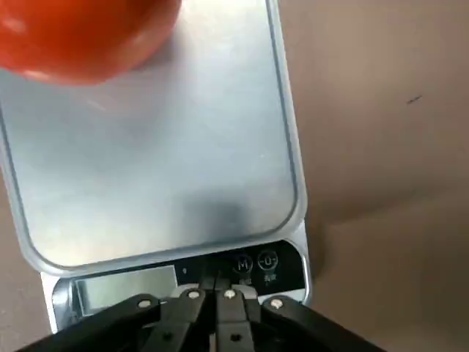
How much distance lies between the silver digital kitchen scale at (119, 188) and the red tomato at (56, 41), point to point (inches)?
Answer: Roughly 2.8 inches in a straight line.
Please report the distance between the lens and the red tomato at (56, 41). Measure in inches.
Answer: 3.4 inches.
